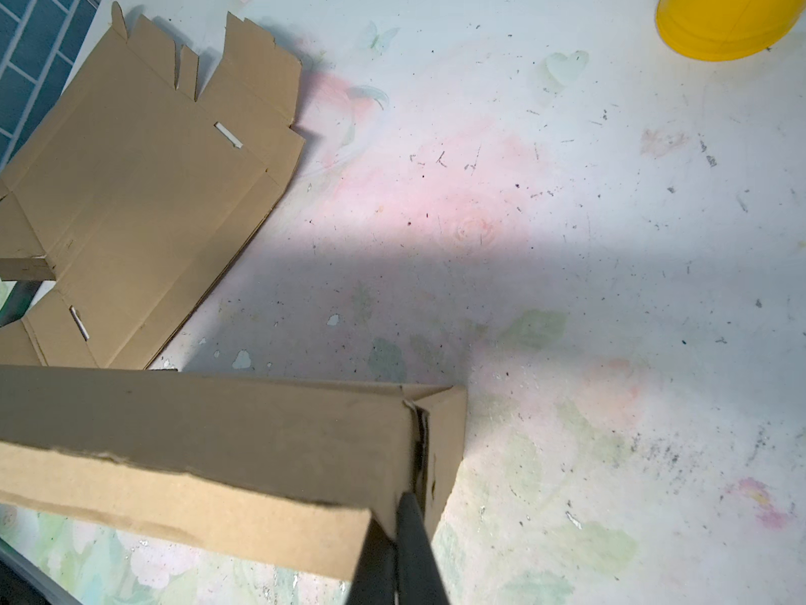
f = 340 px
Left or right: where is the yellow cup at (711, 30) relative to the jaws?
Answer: right
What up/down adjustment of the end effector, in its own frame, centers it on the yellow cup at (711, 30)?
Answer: up: 0.150 m
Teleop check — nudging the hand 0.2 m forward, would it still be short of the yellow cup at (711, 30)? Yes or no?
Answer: yes
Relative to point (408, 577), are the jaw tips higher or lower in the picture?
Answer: higher
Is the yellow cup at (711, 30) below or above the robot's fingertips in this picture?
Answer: above
